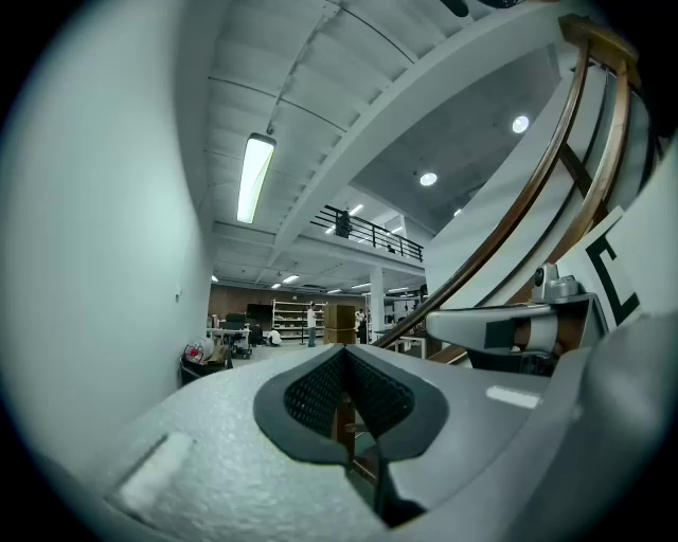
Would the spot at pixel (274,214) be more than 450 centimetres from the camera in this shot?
no
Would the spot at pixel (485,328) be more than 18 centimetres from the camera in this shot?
no
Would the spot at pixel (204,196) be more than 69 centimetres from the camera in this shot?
yes
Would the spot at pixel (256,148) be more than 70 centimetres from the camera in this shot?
yes
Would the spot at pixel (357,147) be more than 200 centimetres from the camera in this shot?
no
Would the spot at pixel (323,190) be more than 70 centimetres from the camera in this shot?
yes
